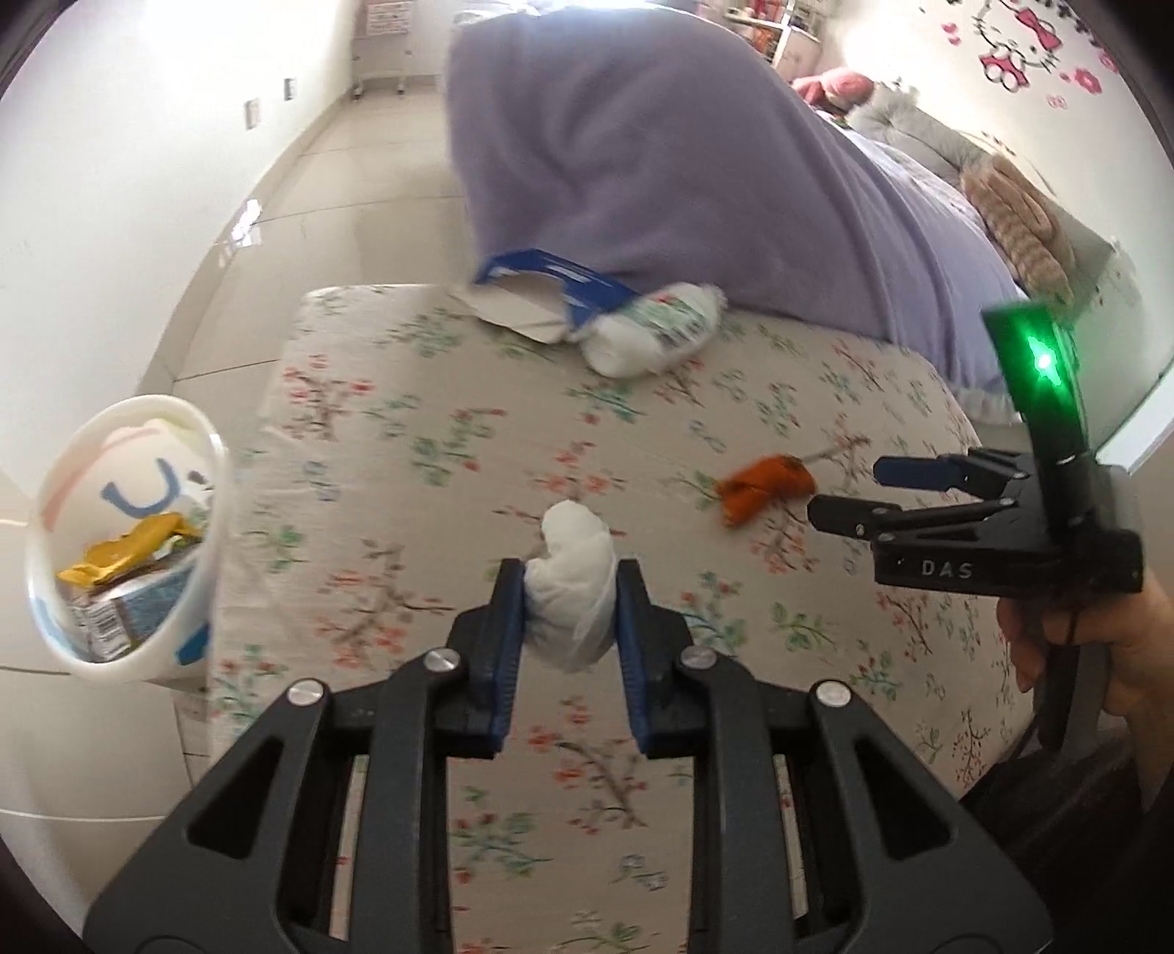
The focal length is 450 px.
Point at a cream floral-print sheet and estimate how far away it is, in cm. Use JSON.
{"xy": [412, 470], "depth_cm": 20.2}
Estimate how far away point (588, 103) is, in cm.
23.4
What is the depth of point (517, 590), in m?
0.10
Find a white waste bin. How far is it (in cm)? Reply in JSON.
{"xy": [197, 470], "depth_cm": 22.8}
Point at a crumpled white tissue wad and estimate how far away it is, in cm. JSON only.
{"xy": [569, 579], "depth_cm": 10.6}
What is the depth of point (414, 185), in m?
1.06
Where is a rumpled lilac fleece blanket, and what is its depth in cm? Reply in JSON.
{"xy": [660, 161], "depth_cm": 25.0}
